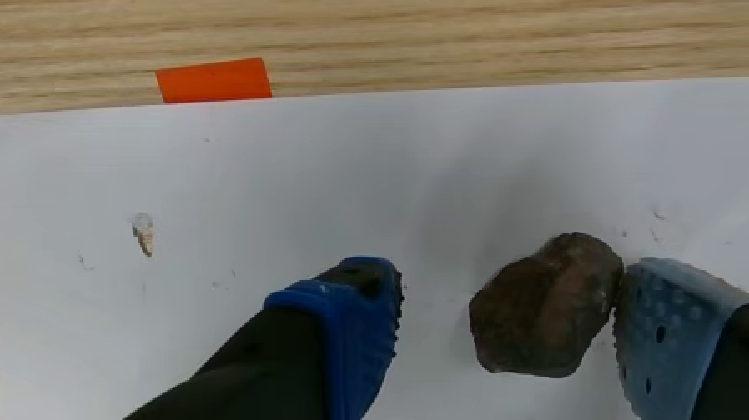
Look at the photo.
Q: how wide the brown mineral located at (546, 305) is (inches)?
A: around 0.8 in
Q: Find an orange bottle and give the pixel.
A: orange bottle not found
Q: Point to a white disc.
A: no white disc in view
